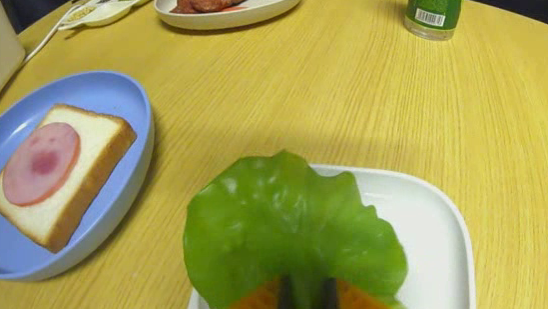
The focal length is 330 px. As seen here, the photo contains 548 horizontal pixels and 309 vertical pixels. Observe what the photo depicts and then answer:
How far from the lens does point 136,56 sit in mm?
339

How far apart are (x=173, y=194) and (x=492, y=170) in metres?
0.216

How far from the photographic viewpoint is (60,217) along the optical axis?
160mm

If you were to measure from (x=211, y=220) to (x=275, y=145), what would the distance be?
9.3 cm

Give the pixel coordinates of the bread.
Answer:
[65, 175]

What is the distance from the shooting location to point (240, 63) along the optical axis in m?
0.303

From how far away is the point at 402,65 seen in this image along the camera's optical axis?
11.14 inches

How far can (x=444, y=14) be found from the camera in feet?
0.931

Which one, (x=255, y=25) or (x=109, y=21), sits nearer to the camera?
(x=255, y=25)

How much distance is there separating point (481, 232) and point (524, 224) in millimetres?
35

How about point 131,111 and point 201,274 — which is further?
point 131,111

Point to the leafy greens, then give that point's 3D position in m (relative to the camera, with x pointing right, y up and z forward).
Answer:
(289,230), at (0.007, -0.039, 0.142)

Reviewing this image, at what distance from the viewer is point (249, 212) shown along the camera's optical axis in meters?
0.147

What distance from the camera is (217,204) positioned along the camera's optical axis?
0.150m

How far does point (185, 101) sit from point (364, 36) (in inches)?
8.09

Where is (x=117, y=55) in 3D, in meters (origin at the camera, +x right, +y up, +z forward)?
(-0.192, 0.135, 0.348)

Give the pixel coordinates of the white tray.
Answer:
(439,235)

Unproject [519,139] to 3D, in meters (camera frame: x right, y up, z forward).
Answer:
(0.192, 0.015, 0.206)

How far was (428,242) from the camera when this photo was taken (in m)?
0.159
